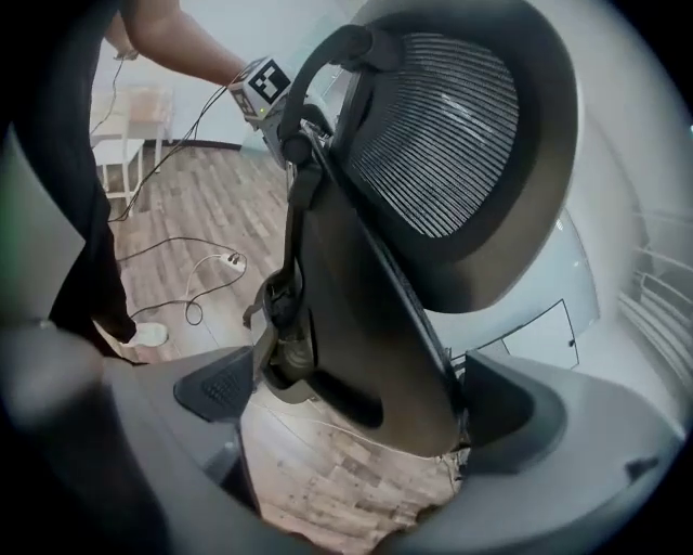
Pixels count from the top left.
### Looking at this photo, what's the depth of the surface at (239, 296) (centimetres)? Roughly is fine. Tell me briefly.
From where the picture was taken, the surface at (239, 296) is about 92 centimetres away.

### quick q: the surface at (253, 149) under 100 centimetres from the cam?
No.

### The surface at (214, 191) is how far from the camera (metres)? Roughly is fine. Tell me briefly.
The camera sees the surface at (214, 191) at a depth of 1.20 metres.

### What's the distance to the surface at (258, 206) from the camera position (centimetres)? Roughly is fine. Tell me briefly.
The range from the camera to the surface at (258, 206) is 147 centimetres.

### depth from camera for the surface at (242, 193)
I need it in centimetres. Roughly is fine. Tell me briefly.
From the viewpoint of this photo, the surface at (242, 193) is 142 centimetres away.

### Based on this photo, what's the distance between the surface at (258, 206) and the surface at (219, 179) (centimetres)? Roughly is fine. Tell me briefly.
A string stretched from the surface at (258, 206) to the surface at (219, 179) would measure 56 centimetres.

